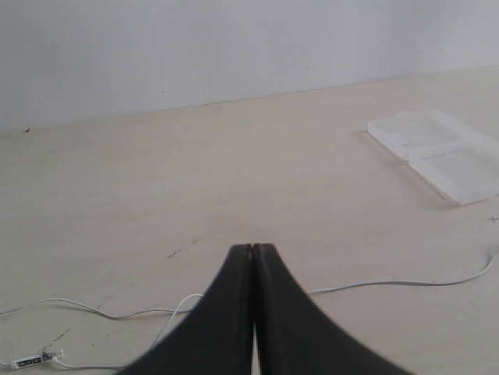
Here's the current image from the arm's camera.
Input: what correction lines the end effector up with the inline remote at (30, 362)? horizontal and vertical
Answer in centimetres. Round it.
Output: 17 centimetres to the left, 17 centimetres down
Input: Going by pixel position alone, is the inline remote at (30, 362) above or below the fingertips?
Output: below
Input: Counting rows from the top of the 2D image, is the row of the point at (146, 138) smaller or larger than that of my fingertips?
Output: smaller
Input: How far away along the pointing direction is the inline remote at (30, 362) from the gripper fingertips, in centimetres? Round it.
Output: ~13 centimetres
